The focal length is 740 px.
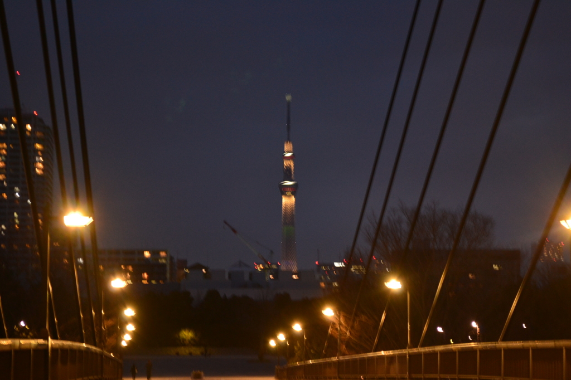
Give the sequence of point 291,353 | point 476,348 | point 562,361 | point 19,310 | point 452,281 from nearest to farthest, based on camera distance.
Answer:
point 562,361, point 476,348, point 452,281, point 19,310, point 291,353

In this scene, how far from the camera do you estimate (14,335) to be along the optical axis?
45094 millimetres

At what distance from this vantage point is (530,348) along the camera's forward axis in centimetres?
1173

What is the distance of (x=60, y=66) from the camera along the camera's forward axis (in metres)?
16.0

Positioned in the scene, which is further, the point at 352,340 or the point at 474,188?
the point at 352,340

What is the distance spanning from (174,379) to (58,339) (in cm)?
3818

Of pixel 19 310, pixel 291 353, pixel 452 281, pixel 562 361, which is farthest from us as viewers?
pixel 291 353

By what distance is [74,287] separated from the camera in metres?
16.4

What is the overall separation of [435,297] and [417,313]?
2571cm

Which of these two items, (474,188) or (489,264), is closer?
(474,188)

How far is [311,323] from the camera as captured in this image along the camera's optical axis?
6638 cm

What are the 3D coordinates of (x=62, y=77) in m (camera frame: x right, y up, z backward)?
(-4.79, 2.43, -15.88)

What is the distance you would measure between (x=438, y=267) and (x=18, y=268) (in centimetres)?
3906

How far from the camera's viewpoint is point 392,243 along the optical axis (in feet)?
151

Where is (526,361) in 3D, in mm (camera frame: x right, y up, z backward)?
(3886, -2769, -11938)

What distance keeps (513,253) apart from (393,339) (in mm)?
16830

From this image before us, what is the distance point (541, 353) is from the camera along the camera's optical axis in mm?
11453

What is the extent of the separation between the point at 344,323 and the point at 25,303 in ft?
83.2

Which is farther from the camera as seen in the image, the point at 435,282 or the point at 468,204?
the point at 435,282

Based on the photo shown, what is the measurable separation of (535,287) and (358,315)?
14.0 metres

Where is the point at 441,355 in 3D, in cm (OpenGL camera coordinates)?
(351, -374, -1666)

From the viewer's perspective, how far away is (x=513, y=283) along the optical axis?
4766 cm

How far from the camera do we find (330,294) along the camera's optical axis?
52.9 metres
